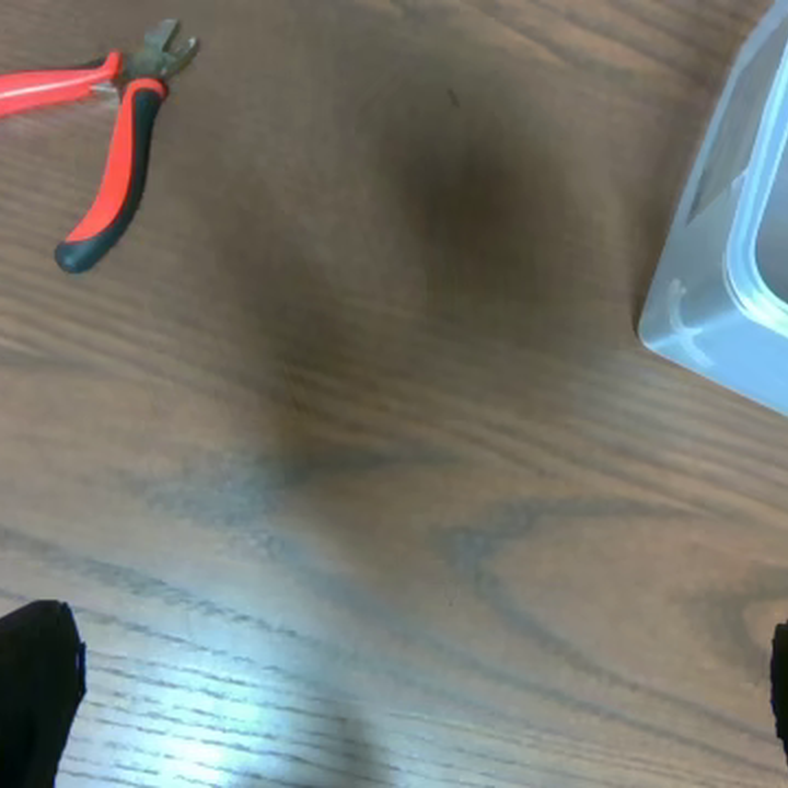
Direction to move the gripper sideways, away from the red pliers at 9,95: right.
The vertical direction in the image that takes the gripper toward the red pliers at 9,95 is up.
